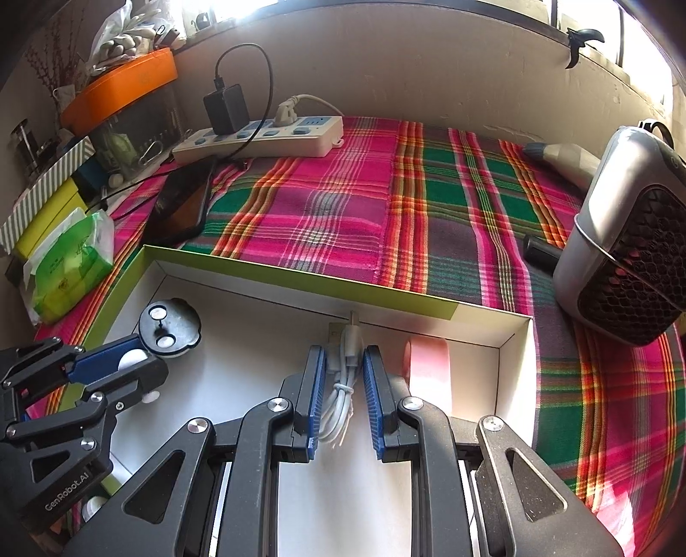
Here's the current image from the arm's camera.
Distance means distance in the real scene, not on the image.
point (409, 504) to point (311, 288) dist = 0.116 metres.
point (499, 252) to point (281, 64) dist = 0.423 metres.
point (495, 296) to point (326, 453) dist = 0.134 metres.
